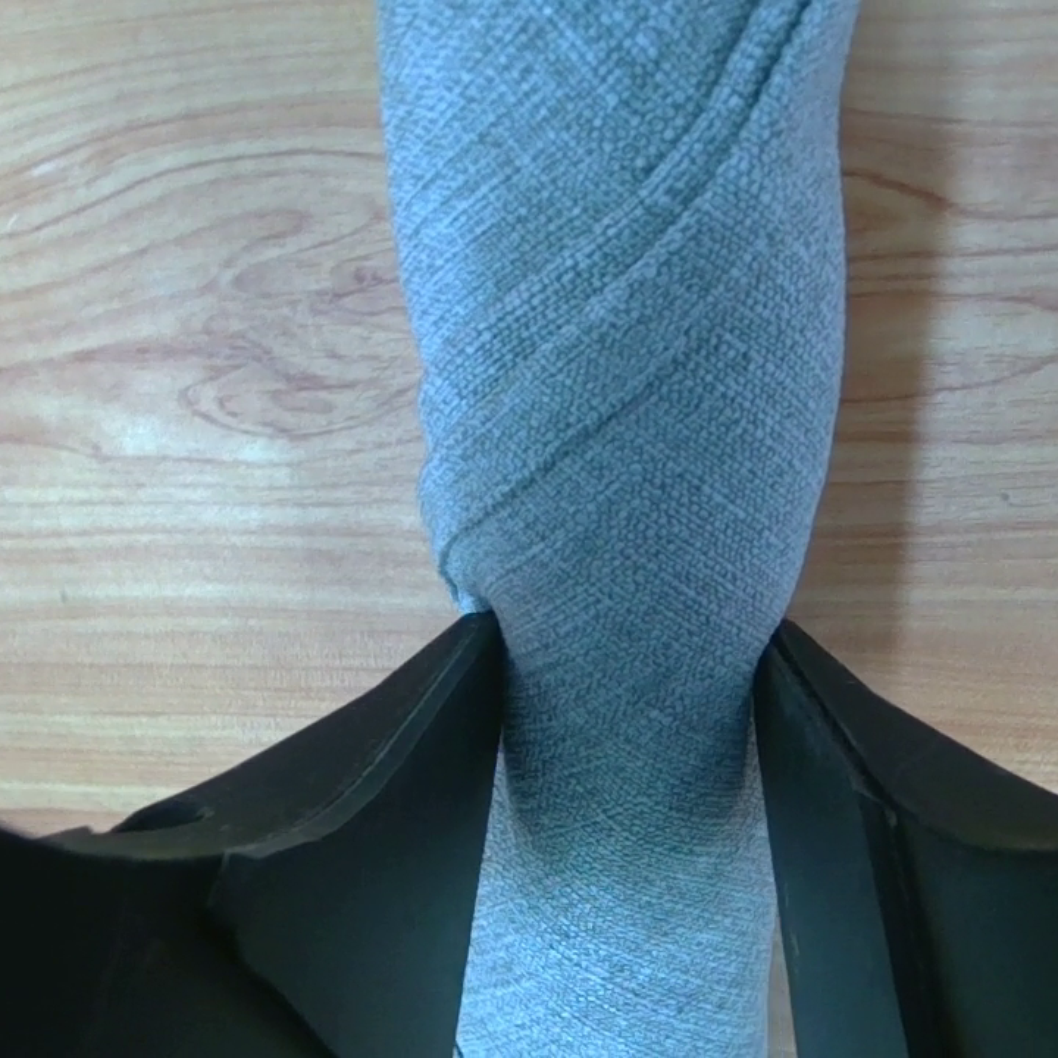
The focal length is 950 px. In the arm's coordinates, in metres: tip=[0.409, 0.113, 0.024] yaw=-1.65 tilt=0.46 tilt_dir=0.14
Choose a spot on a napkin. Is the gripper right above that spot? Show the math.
Napkin: at (638, 398)
Going straight down, the gripper lands at: (624, 634)
Error right in the image ≈ 0.004 m
Error up in the image ≈ 0.044 m
Image right, in the arm's axes = (cos(yaw), sin(yaw)) = (cos(-1.65), sin(-1.65)) = (-0.079, -0.997)
Image up, in the arm's axes = (-sin(yaw), cos(yaw)) = (0.997, -0.079)
Move = error right · image right + error up · image up = 0.004 · (-0.079, -0.997) + 0.044 · (0.997, -0.079) = (0.044, -0.007) m
New position = tip + move = (0.409, 0.113) + (0.044, -0.007) = (0.453, 0.106) m
Length of the move = √(0.044² + (-0.007)²) = 0.045 m
Lined up (within 0.02 m)? 0.045 ≥ 0.02, so no
